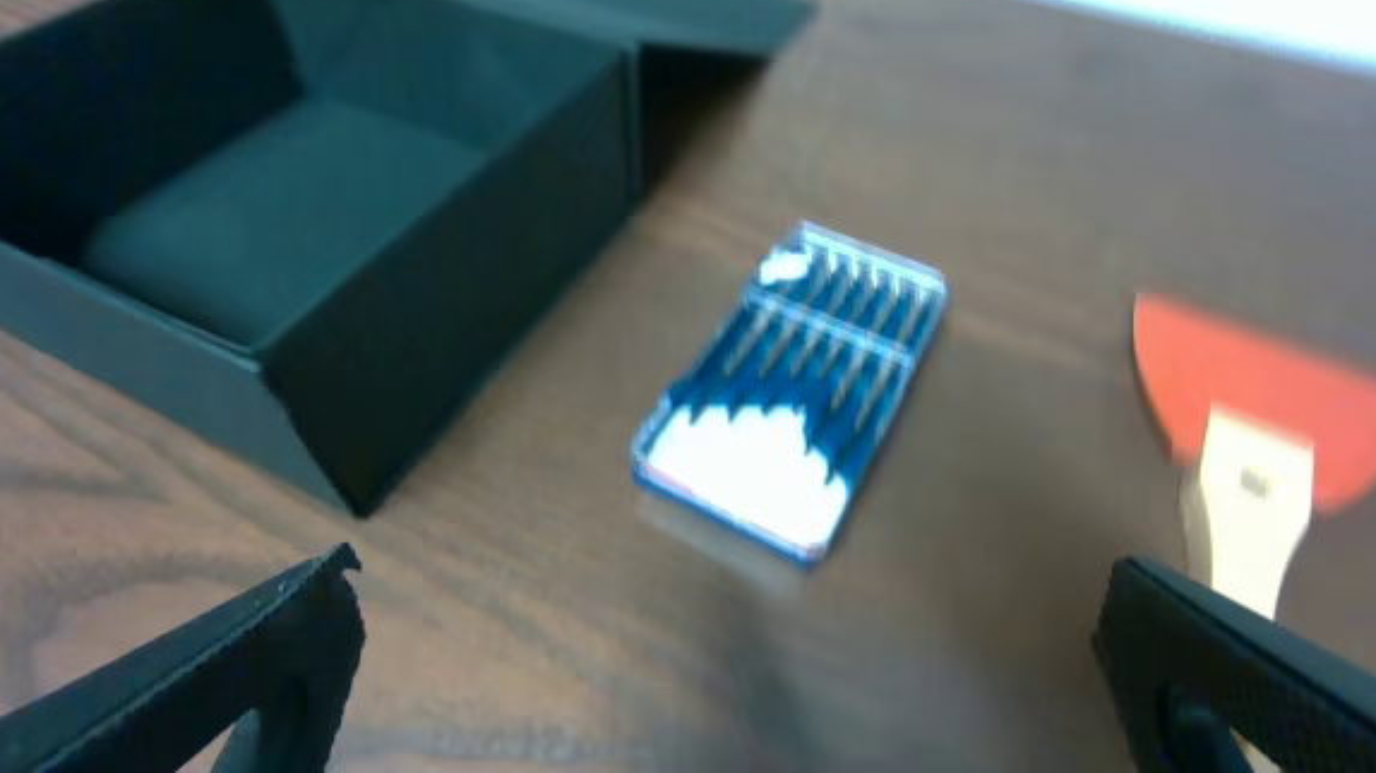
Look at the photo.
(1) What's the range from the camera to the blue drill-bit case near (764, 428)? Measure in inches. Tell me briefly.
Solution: From the lens, the blue drill-bit case near (764, 428) is about 10.7 in away.
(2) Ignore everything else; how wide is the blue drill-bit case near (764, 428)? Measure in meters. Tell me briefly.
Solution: The blue drill-bit case near (764, 428) is approximately 0.070 m in width.
